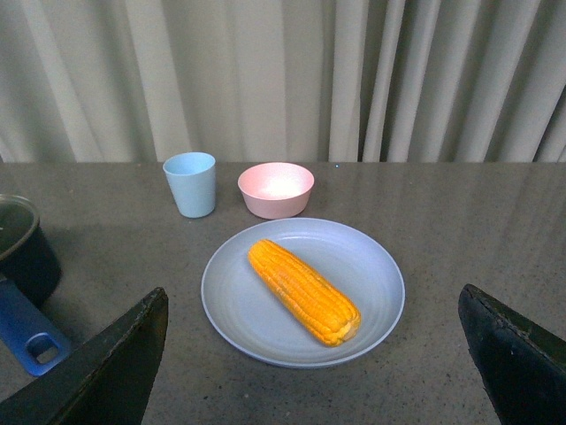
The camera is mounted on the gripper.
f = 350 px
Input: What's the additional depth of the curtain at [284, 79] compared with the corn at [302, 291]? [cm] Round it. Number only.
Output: 25
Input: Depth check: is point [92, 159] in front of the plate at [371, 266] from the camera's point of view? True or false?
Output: false
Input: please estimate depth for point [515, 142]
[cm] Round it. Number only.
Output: 67
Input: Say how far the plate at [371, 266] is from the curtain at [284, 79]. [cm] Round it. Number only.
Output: 36
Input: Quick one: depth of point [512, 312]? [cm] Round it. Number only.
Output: 8
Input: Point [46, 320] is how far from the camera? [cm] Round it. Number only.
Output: 27
